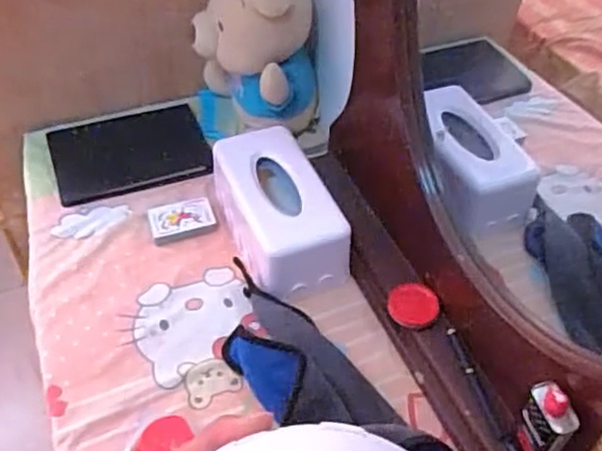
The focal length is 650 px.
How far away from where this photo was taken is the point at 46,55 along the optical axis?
40.68 inches

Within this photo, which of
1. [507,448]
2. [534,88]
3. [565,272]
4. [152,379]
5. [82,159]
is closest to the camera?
[507,448]

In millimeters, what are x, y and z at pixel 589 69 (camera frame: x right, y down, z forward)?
(756, -409, 1678)

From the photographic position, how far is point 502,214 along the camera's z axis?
938mm

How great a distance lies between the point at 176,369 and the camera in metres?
0.791

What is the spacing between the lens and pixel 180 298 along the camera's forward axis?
872 mm

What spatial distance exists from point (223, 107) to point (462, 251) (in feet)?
1.886

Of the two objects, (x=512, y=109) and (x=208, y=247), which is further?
(x=512, y=109)

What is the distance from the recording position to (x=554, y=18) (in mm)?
1764

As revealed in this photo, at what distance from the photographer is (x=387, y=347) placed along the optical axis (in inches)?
33.24

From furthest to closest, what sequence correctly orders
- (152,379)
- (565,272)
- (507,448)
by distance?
(565,272) → (152,379) → (507,448)

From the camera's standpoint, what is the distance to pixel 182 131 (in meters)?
1.107

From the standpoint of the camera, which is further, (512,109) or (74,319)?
(512,109)

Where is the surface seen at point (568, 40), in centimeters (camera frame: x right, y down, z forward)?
(71.8, -49.8, 172.7)

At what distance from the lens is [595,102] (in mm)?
1597

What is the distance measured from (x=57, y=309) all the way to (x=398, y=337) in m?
0.438

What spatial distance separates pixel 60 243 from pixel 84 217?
5.4 cm

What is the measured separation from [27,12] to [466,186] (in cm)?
69.3

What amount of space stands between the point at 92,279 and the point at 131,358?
0.137m

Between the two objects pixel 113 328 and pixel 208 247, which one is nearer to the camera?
pixel 113 328

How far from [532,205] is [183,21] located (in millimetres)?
604

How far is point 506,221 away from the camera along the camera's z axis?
93.5 cm

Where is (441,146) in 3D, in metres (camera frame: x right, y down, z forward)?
(0.198, -0.112, 0.911)
